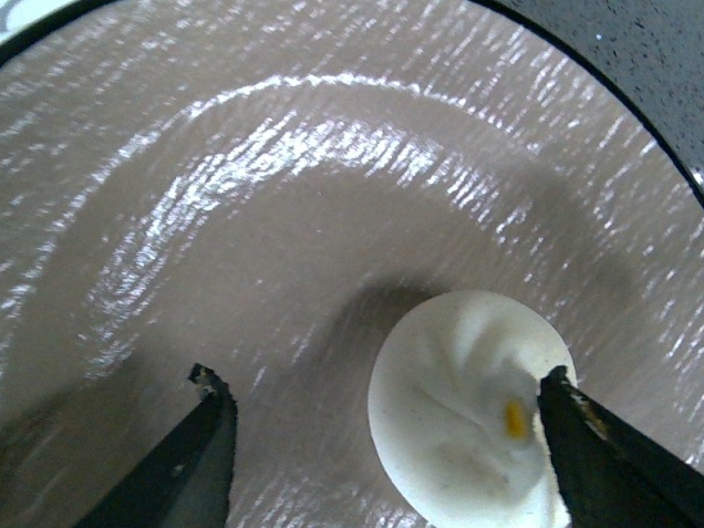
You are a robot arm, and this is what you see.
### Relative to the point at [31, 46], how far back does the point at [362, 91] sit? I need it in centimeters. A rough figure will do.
4

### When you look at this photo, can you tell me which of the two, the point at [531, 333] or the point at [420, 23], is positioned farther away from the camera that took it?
point at [420, 23]

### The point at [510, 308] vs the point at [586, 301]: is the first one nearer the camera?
yes

